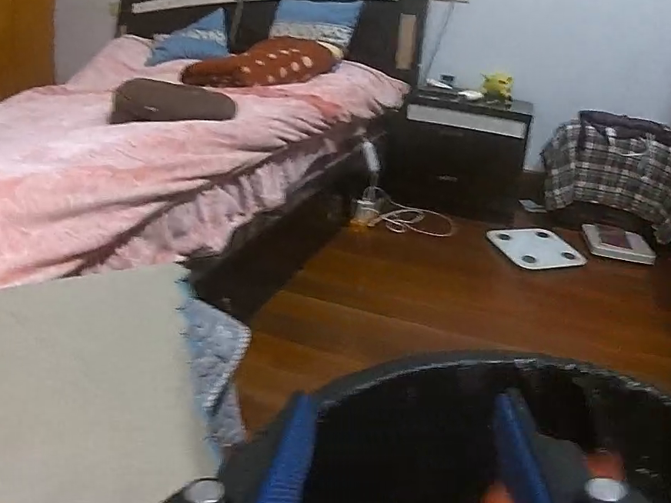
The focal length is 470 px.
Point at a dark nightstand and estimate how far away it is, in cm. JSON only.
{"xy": [456, 151], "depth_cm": 175.3}
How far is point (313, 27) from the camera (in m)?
1.813
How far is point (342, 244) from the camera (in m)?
1.583
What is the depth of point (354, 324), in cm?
120.6
